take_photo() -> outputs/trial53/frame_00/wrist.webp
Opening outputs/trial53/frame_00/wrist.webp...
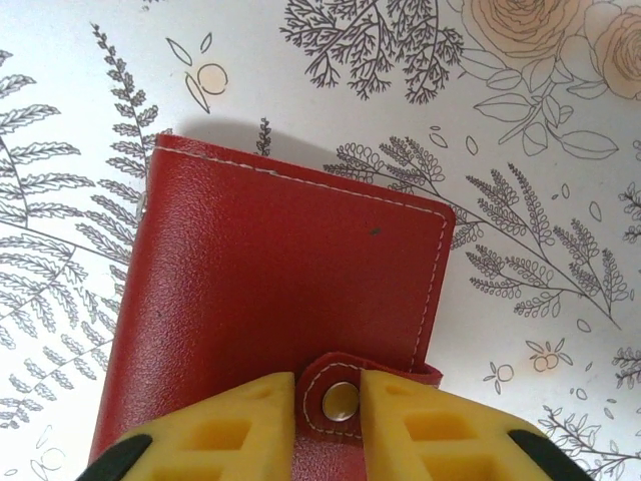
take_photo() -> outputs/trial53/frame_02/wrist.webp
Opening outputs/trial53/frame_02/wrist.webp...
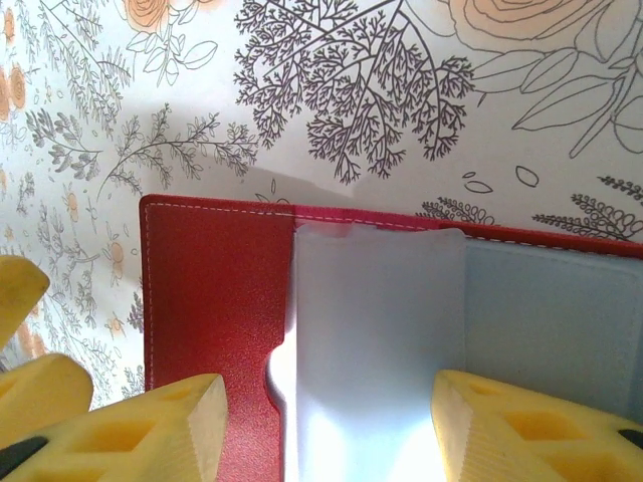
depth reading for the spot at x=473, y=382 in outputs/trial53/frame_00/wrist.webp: 120 mm.
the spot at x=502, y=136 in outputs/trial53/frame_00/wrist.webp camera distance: 112 mm.
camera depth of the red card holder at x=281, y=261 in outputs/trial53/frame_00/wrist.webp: 84 mm.
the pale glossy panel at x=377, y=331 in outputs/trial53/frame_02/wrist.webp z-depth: 95 mm.
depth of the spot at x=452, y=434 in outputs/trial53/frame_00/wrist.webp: 69 mm.
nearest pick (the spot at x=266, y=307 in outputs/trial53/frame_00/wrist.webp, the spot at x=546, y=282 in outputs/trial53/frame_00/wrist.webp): The spot at x=266, y=307 in outputs/trial53/frame_00/wrist.webp.
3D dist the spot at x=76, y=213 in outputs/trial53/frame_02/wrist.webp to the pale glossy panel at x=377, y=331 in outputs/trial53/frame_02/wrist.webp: 216 mm.
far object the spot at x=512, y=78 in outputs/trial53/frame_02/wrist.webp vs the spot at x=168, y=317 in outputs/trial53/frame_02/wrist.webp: The spot at x=168, y=317 in outputs/trial53/frame_02/wrist.webp.
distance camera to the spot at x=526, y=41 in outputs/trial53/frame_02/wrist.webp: 79 mm.
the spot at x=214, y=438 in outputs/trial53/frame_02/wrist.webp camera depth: 85 mm.
